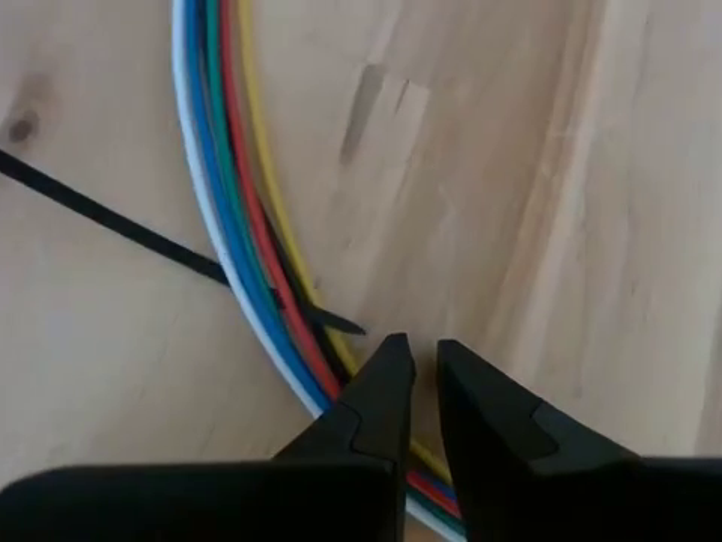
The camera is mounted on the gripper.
Input: Now find how far the point at (531, 261) is from the point at (175, 51). Give it in centimetres. No need to be exact. Digits only.
Output: 10
Input: What's the z-distance of the point at (640, 356) from the camera? Give it in centimetres. No need to be exact. Digits only.
Output: 12
Input: depth from camera for the point at (531, 261)
Give it in centimetres. No need to be exact. Digits only.
Output: 12
Input: From this vantage point, how far off is the point at (677, 185)? Give it in centimetres. No need to be exact. Digits only.
Output: 12
Input: From this vantage point, how far off is the point at (624, 312)? Give it in centimetres. No need to be exact. Digits only.
Output: 12
